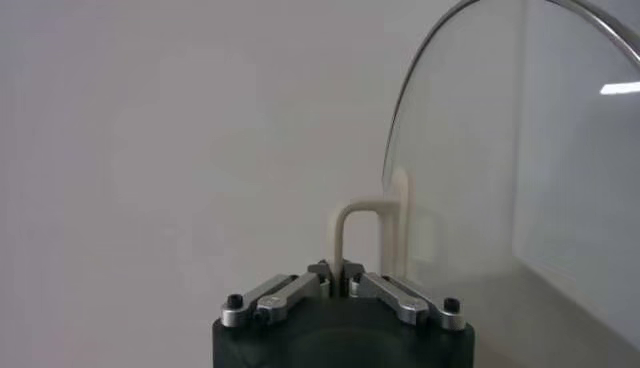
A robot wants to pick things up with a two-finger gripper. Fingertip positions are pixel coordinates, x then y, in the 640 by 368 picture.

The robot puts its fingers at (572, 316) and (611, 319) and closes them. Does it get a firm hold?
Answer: No

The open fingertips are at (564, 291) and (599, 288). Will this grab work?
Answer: No

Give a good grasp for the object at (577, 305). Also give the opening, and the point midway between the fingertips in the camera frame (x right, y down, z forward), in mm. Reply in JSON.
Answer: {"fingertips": [[579, 283], [588, 318]], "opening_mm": 39, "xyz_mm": [314, 138, 389]}

